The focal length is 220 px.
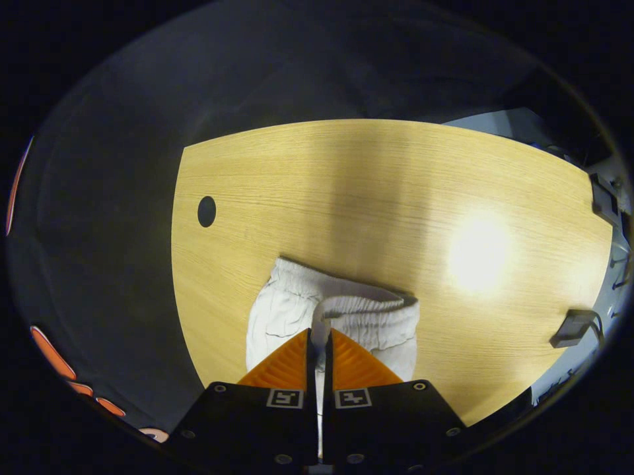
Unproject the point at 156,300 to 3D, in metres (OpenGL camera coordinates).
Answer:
(-0.345, -0.150, -0.337)

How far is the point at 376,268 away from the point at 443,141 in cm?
16.2

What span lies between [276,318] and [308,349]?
0.141m

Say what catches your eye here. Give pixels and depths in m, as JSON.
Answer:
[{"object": "trousers", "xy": [281, 313], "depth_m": 0.234}, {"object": "gathered elastic waist", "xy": [364, 307], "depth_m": 0.163}]

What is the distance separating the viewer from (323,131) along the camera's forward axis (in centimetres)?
21.7

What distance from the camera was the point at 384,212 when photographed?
0.194 m

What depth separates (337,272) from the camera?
0.712ft

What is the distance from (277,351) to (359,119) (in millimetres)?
253

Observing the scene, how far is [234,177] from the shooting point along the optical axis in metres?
0.274

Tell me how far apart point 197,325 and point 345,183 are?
40.3 cm

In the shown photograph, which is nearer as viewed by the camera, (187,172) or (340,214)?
(340,214)

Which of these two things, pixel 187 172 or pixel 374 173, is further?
pixel 187 172

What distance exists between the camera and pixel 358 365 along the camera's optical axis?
3.53 inches

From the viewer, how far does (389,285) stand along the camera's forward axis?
0.639 feet

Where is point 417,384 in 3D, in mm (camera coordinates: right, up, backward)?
(42, -69, -60)

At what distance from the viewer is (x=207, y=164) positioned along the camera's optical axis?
0.991 feet

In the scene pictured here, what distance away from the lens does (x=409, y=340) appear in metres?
0.160

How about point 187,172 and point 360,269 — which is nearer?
point 360,269
